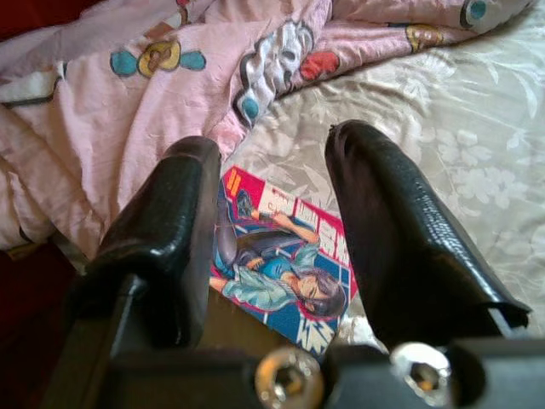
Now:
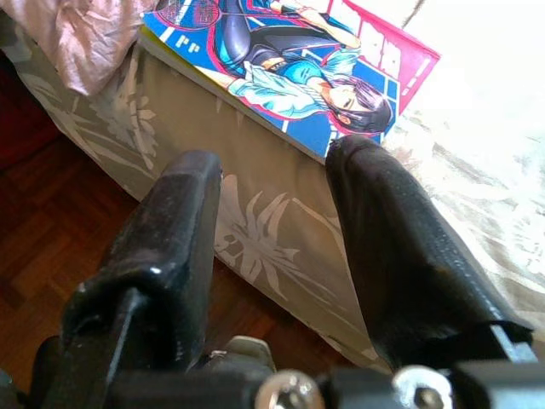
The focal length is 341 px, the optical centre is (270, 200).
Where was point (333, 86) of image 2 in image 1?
[300, 278]
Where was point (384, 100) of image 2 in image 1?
[339, 287]
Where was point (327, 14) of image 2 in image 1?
[293, 216]
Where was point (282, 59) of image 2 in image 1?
[261, 259]
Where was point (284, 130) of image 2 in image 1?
[265, 322]
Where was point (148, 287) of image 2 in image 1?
on the gripper
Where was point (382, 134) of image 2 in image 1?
[339, 318]
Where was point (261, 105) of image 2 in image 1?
[247, 302]
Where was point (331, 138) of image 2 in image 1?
[300, 326]
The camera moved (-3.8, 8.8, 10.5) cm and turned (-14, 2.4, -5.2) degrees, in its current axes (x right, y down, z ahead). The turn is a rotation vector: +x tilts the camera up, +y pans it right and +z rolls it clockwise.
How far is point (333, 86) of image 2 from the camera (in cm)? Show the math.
Match in image 1: (300, 278)
Lens distortion: small
Without the rotation = (300, 278) rotated by (14, -2.4, 5.2) degrees = (282, 195)
Disparity in y = 195 - 86 = 109 px
Pixels from centre = 195 - 200 = -5 px
Depth = (focal length · move down - pixels from centre · move ahead) / disparity = (341 · 8.8 - (-5) · 10.5) / 109 = (3000.8 - (-52.5)) / 109 = 3053.3 / 109 = 28.0 cm
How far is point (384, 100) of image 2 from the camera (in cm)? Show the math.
Match in image 1: (339, 287)
Lens distortion: small
Without the rotation = (339, 287) rotated by (14, -2.4, 5.2) degrees = (318, 207)
Disparity in y = 207 - 100 = 107 px
Pixels from centre = 207 - 200 = 7 px
Depth = (focal length · move down - pixels from centre · move ahead) / disparity = (341 · 8.8 - 7 · 10.5) / 107 = (3000.8 - 73.5) / 107 = 2927.3 / 107 = 27.4 cm
